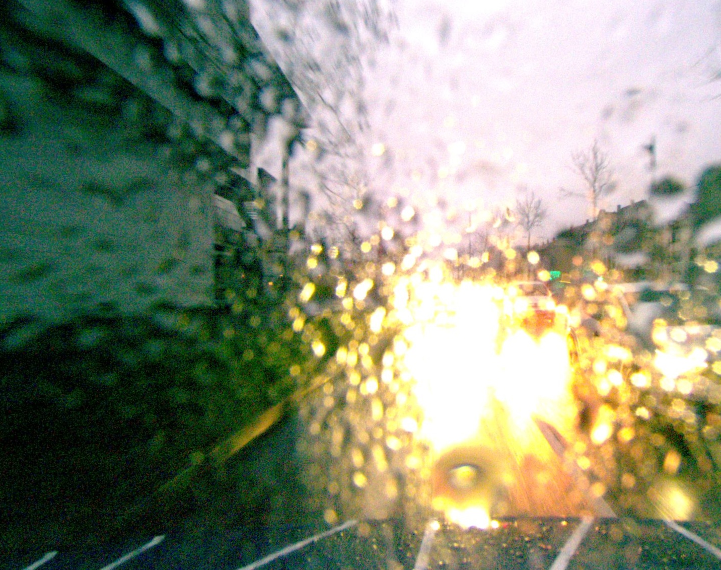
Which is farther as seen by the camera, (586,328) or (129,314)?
(129,314)

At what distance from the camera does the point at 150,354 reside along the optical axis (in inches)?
459

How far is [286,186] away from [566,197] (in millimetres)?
28694

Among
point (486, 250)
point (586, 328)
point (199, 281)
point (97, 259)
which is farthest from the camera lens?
point (486, 250)

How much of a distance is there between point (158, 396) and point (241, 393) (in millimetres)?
1010

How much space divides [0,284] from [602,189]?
22437 millimetres

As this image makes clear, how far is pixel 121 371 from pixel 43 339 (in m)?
7.39

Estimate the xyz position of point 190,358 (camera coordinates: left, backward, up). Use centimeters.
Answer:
(331, -999, -150)

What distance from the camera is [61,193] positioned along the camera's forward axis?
17335 millimetres

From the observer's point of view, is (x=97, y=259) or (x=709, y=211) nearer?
(x=97, y=259)

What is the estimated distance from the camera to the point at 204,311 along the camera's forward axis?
84.7 feet

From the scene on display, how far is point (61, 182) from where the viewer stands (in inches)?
682

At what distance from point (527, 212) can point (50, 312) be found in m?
28.3

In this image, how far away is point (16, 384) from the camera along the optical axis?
8551 millimetres

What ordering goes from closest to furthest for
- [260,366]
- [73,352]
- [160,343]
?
[260,366] < [73,352] < [160,343]

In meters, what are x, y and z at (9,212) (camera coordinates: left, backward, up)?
(10.02, -15.41, 2.13)

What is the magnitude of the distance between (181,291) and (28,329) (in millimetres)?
9616

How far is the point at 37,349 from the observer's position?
13.0 meters

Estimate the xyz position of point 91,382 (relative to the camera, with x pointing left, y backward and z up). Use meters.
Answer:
(4.39, -8.59, -1.64)

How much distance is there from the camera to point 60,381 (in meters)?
8.65

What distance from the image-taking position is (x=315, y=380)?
7.77 meters

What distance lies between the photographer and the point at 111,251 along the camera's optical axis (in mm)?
19725

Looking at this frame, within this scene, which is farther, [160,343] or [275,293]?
[275,293]
